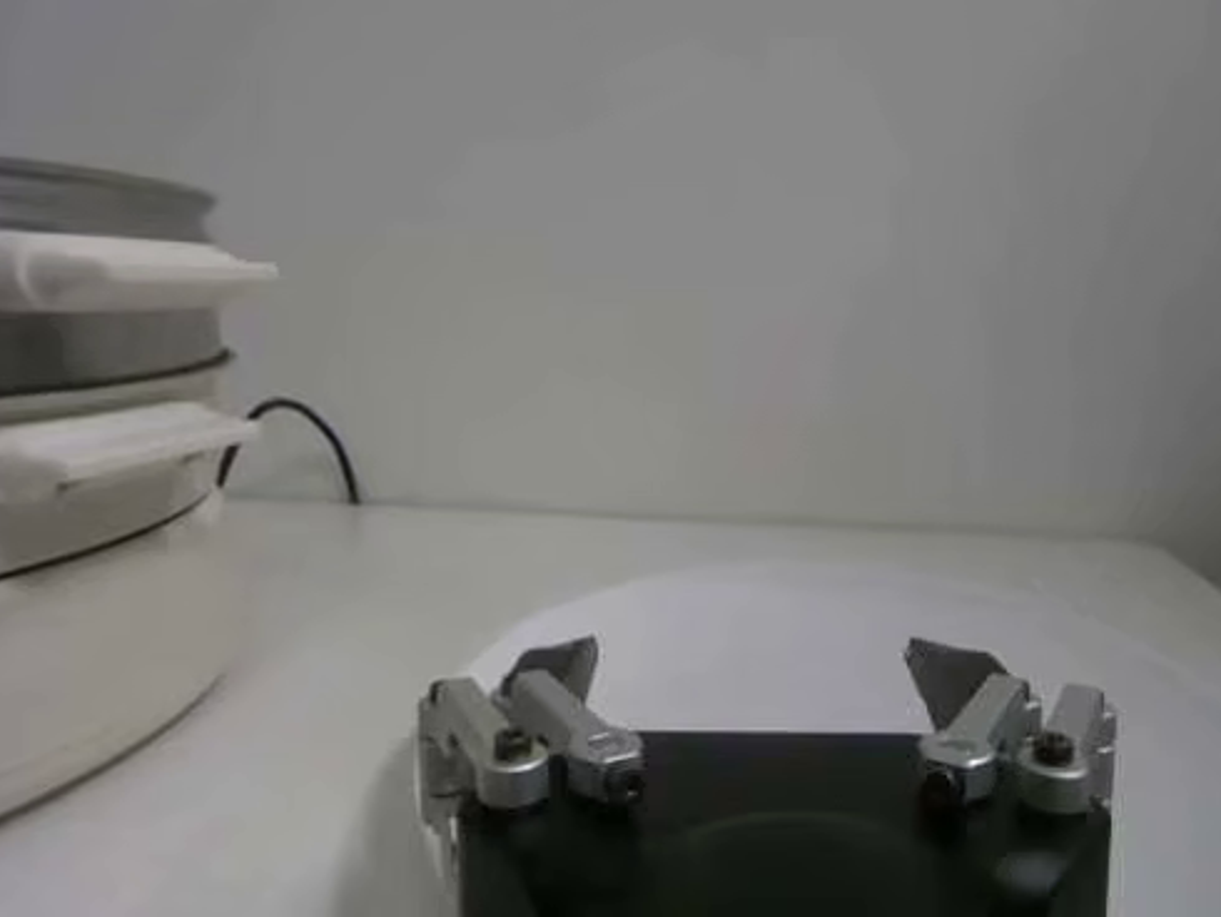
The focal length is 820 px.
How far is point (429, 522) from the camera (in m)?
0.64
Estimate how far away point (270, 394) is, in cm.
65.6
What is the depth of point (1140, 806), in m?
0.30
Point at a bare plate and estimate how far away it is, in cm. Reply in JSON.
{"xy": [855, 611], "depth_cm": 44.4}
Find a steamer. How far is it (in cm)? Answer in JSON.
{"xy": [36, 275], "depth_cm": 24.9}
